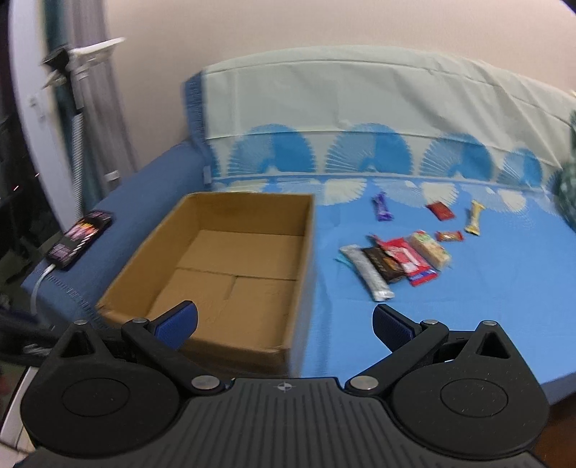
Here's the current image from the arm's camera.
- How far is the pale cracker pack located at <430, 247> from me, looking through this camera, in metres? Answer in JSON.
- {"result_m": 0.501}
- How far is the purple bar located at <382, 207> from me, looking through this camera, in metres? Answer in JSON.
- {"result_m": 0.636}
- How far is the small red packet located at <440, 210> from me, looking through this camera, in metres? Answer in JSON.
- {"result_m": 0.626}
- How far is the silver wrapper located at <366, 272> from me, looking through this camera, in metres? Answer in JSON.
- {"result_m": 0.486}
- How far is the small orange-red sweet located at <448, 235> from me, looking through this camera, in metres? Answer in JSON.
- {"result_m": 0.549}
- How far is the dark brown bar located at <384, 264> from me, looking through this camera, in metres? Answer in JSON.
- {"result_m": 0.497}
